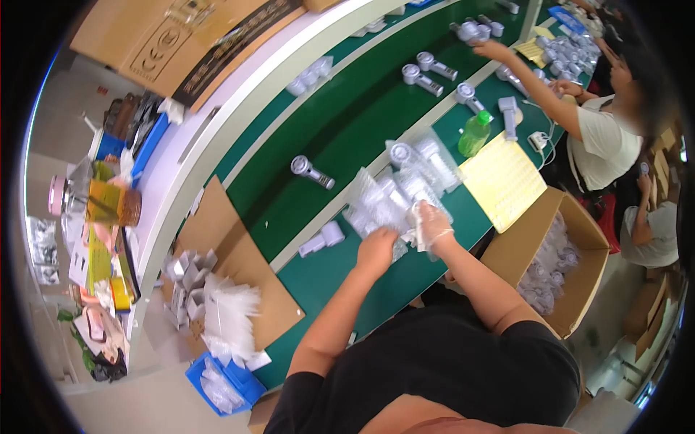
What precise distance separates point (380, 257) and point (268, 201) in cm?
55.4

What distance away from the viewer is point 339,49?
0.696m

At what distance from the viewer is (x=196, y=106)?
0.231 m

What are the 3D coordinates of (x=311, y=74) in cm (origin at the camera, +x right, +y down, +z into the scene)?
(-16.6, -56.9, 71.2)

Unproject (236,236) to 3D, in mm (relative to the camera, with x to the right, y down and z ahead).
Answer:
(-462, 55, 784)

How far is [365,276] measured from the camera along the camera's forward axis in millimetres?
359

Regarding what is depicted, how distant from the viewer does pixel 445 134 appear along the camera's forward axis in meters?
0.640

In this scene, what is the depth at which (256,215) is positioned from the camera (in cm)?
76.7

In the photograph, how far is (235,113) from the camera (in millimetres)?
245

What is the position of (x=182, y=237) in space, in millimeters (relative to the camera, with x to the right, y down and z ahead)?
(-845, 71, 860)

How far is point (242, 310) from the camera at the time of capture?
2.131 feet

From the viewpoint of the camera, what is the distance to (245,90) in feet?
0.744

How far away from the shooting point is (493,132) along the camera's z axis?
1.872ft
